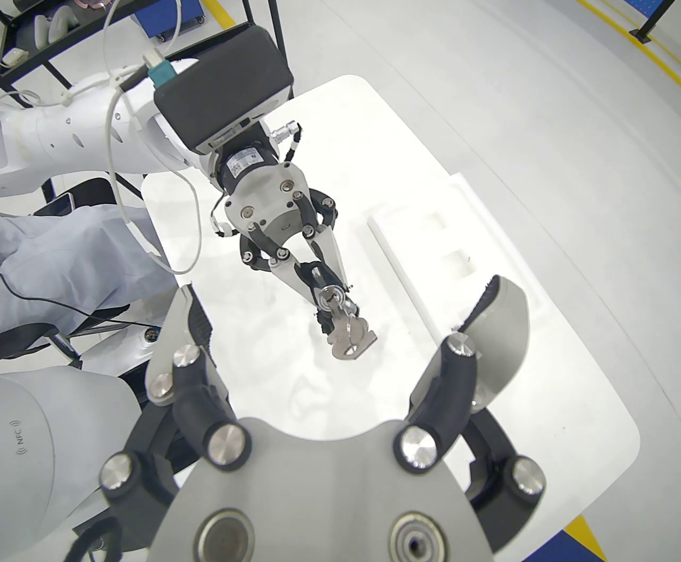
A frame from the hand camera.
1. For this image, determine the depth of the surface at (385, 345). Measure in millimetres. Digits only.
453
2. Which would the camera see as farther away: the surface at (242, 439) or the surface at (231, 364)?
surface at (231, 364)
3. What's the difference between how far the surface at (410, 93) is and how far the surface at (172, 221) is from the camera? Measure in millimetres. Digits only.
906
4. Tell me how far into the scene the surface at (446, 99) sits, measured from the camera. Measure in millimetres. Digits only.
1412
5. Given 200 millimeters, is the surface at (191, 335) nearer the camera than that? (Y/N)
Y.
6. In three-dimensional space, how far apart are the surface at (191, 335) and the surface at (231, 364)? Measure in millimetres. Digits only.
410
